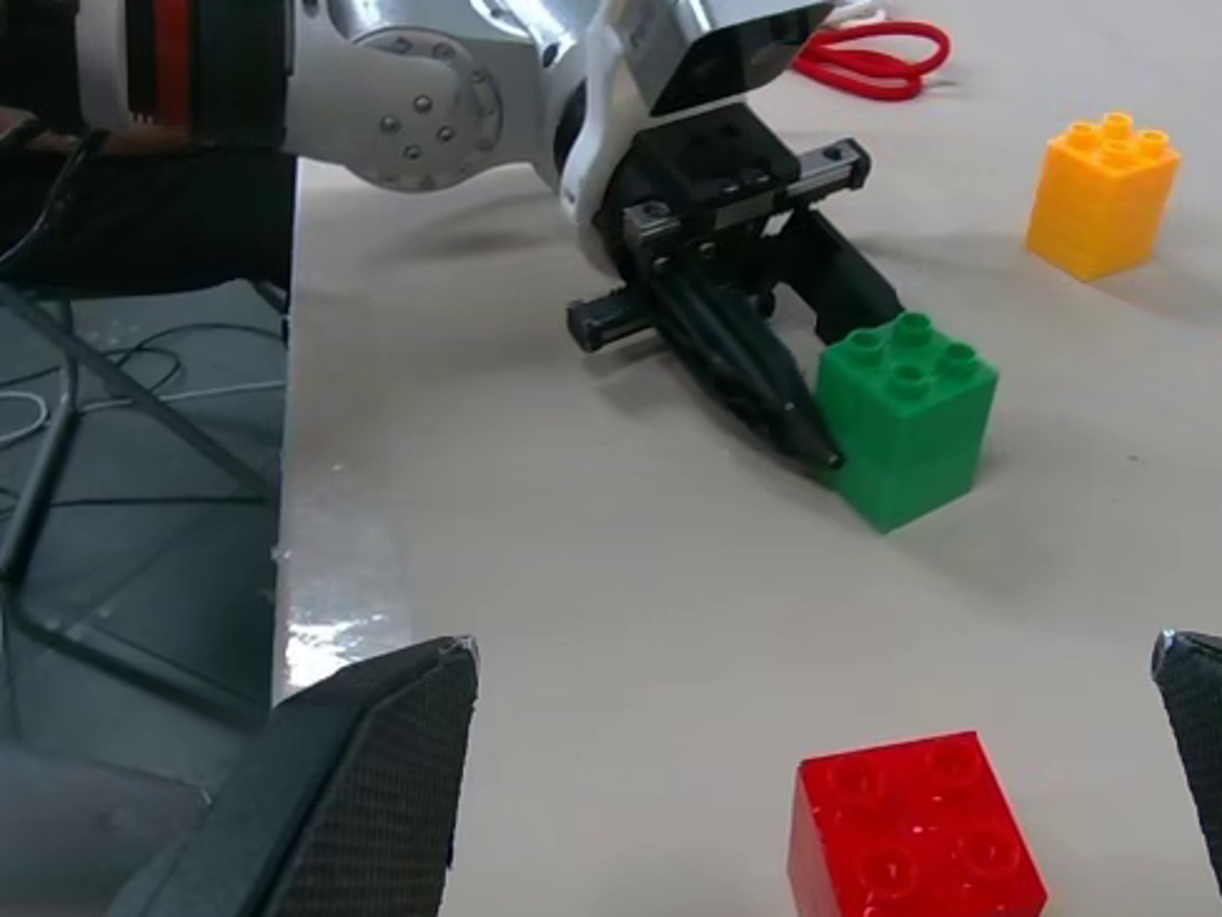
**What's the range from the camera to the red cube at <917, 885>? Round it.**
Around 14 centimetres.

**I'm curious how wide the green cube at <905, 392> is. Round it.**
Around 4 centimetres.

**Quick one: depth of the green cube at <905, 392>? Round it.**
Around 23 centimetres.

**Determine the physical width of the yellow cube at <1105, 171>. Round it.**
Around 4 centimetres.

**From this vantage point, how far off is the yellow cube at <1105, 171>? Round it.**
Around 31 centimetres.

